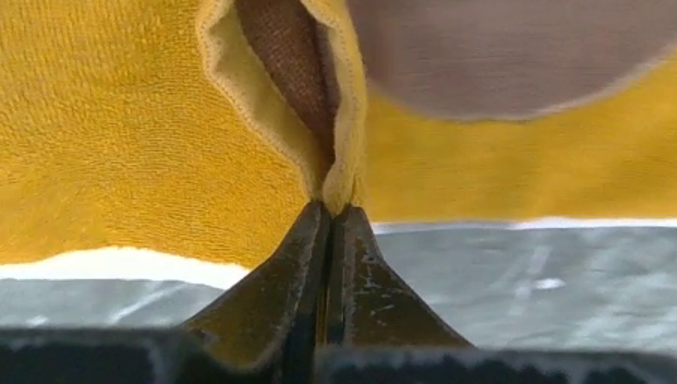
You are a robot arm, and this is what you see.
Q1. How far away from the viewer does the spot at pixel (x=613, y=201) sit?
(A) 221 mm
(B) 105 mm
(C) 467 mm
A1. A

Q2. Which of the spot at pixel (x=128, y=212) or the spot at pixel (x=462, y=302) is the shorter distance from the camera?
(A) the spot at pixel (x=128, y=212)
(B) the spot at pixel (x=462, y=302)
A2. A

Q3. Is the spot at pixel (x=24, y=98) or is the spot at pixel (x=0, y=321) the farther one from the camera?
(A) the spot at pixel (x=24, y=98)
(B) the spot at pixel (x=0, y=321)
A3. B

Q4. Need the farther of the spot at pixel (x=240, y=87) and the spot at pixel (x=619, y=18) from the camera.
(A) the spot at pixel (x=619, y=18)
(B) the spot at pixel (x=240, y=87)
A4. A

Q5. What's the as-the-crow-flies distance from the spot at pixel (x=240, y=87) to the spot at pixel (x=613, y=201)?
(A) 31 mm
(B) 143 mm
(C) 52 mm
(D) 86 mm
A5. B

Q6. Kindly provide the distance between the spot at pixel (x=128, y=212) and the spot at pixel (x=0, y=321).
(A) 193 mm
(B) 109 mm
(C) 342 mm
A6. B

